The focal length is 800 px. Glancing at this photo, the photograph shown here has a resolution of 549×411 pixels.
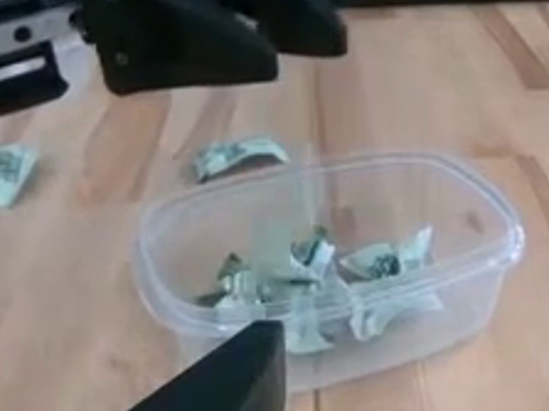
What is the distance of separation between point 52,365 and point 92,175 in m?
0.161

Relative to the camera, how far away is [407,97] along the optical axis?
0.532 meters

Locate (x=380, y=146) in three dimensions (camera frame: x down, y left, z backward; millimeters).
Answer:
(-35, -64, -474)

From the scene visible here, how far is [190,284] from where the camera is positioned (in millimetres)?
348

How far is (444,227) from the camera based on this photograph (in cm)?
36.5

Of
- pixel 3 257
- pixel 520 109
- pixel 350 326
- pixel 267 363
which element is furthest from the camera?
pixel 520 109

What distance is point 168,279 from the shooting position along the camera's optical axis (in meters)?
0.341

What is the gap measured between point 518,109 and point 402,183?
172mm

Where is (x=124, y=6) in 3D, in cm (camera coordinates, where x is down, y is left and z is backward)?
(-6.1, 4.5, -25.3)

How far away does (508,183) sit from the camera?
1.393 ft

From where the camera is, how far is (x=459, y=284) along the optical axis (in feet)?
0.974

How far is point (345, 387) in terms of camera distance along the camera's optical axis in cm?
30.0

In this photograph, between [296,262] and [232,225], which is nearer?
[296,262]

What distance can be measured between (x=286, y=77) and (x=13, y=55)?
302mm

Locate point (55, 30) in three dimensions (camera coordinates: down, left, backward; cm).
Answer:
(-6.2, 7.7, -29.6)

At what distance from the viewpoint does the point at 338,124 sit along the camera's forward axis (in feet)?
1.655

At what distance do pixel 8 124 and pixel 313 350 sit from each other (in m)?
0.319

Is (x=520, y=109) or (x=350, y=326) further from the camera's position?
(x=520, y=109)

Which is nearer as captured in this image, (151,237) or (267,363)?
(267,363)

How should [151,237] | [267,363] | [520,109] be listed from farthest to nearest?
[520,109] → [151,237] → [267,363]

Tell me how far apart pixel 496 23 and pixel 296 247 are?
1.298 ft

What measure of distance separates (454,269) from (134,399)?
0.129 meters

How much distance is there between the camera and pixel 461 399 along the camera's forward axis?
0.949 ft
